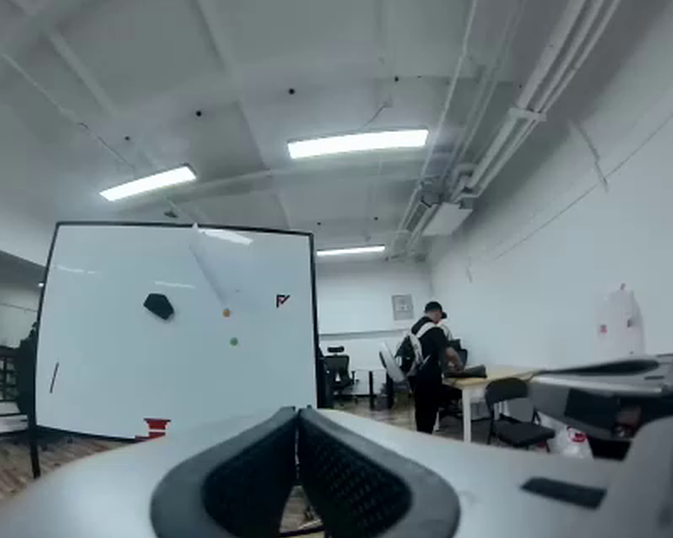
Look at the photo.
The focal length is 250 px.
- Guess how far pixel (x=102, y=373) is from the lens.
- 69.6 cm
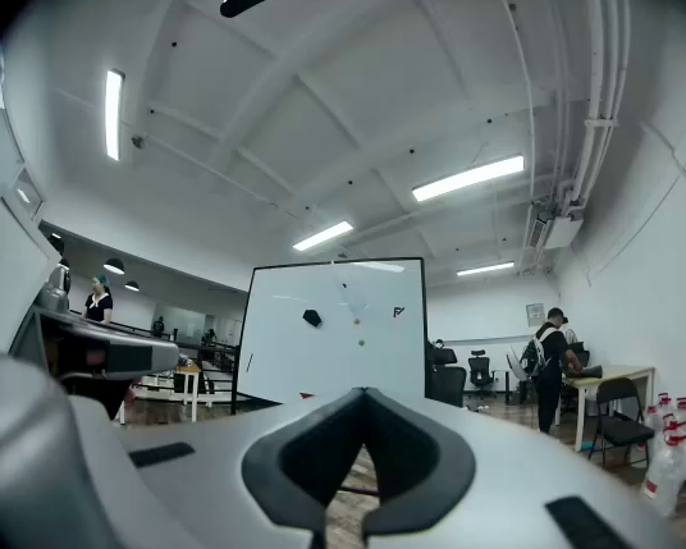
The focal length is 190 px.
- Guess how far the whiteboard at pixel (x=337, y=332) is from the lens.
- 109.8 cm
